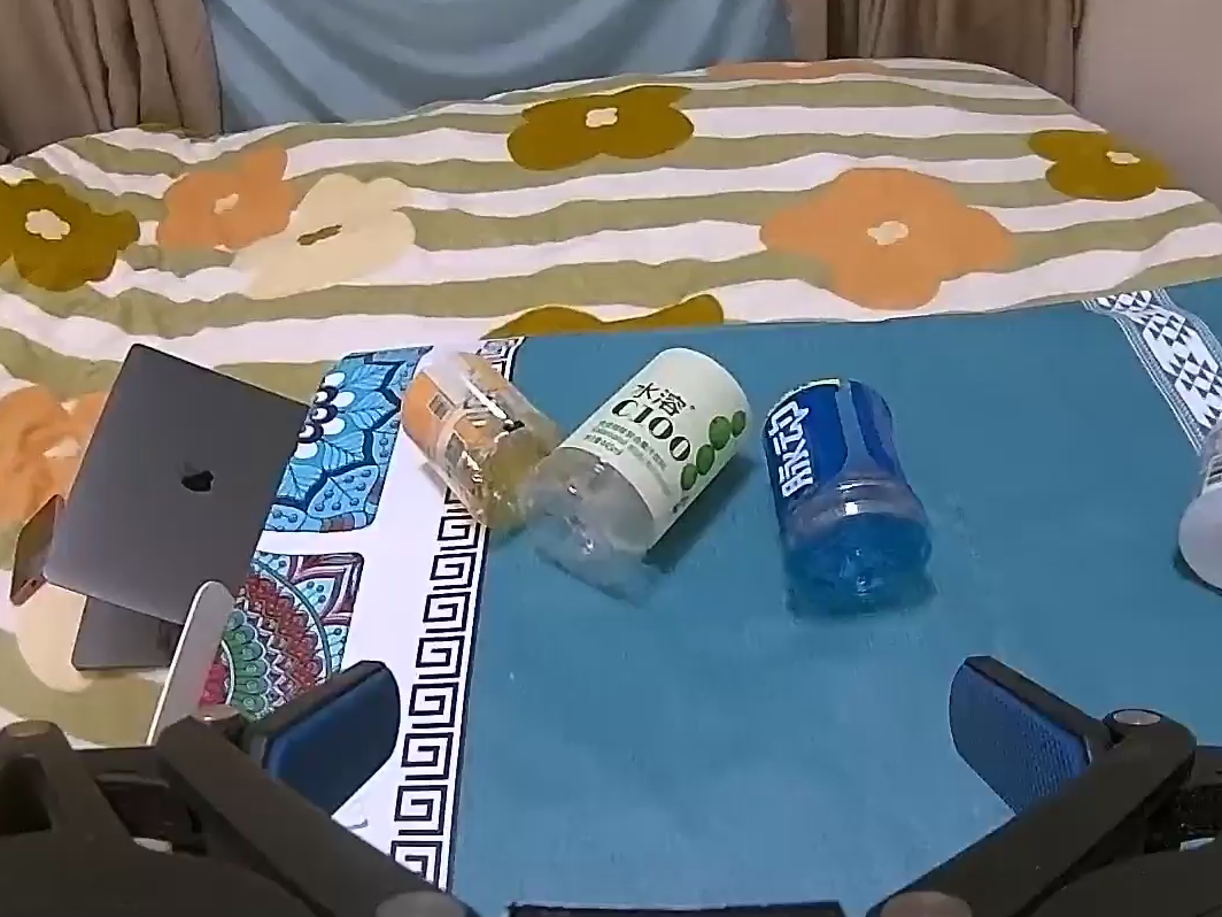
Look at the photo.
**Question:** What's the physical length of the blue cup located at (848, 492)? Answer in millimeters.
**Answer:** 106 mm

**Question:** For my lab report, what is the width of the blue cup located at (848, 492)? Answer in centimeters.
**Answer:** 5.8 cm

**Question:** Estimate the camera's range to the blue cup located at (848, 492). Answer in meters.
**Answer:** 0.339 m

